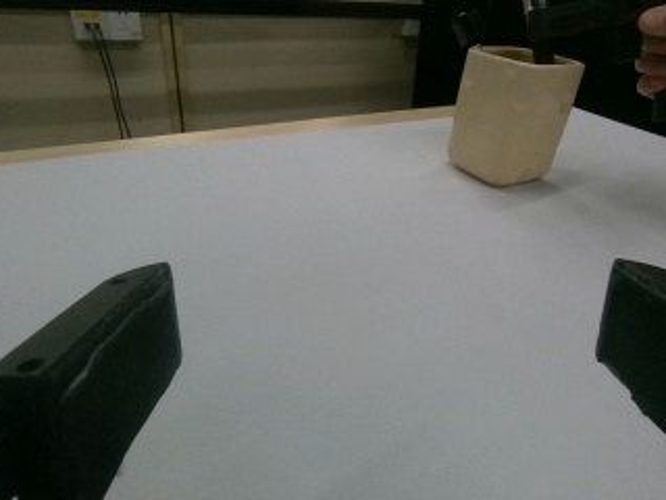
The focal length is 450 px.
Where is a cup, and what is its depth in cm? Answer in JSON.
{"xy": [517, 96], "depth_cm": 36.9}
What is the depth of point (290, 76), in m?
1.614
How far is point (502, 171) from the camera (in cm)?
40.3
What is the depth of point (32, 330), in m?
0.223
